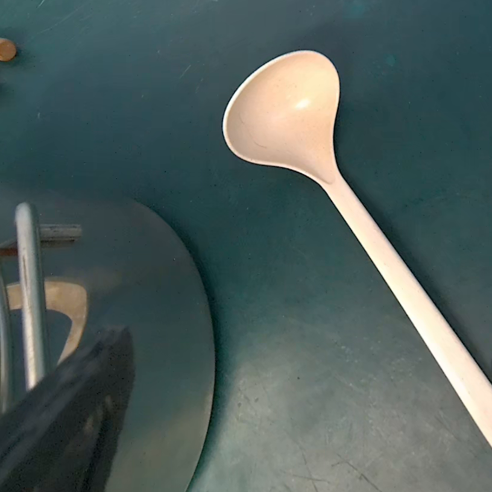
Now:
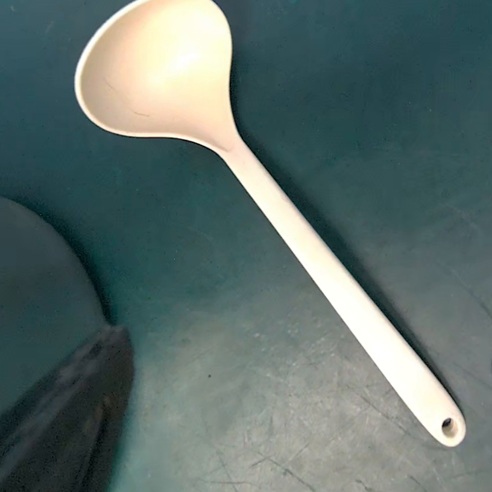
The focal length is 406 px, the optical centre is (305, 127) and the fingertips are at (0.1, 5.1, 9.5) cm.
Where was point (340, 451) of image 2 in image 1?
[413, 465]
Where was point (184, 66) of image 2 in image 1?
[298, 110]
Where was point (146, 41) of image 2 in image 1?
[274, 89]
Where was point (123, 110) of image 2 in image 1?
[249, 142]
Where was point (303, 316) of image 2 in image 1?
[385, 335]
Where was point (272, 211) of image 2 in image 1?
[365, 239]
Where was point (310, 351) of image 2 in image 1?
[390, 369]
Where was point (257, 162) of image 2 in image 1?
[353, 195]
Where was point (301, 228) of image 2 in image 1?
[390, 256]
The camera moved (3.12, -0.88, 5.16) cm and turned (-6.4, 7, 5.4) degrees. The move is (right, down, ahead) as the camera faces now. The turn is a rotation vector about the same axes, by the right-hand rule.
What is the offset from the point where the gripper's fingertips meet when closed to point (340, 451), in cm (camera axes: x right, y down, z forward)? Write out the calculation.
In image 1: (413, 465)
Lens distortion: small
With the camera's turn undone = (413, 465) rotated by (6.4, -7, -5.4) degrees = (381, 379)
Parallax in y = 379 - 451 = -72 px
Pixels from centre = 379 - 127 = 252 px
Depth = (focal length × move down - pixels from centre × move ahead) / parallax = (406 × (-0.88) - 252 × 5.16) / (-72) = (-357.28 - 1300.32) / (-72) = -1657.6 / (-72) = 23.0 cm
Right of the camera ≈ 2.0 cm
Down from the camera ≈ 17.1 cm
From the fingertips = (right, down, depth) - fingertips = (2.0, 17.1, 23.0) - (0.1, 5.1, 9.5) = (1.9, 12.0, 13.5) cm
Would closing now pinch that exact spot? no
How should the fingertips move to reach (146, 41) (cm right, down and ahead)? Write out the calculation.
In image 1: (274, 89)
Lens distortion: small
With the camera's turn undone = (274, 89) rotated by (6.4, -7, -5.4) degrees = (217, 47)
Parallax in x = 217 - 146 = 71 px
Pixels from centre = 217 - 305 = -88 px
Depth = (focal length × move right - pixels from centre × move ahead) / parallax = (406 × 3.12 - (-88) × 5.16) / 71 = (1266.72 - (-454.08)) / 71 = 1720.8 / 71 = 24.2 cm
Right of the camera ≈ -9.5 cm
Down from the camera ≈ -4.8 cm
From the fingertips = (right, down, depth) - fingertips = (-9.5, -4.8, 24.2) - (0.1, 5.1, 9.5) = (-9.6, -9.9, 14.7) cm
Would closing now pinch that exact spot? no
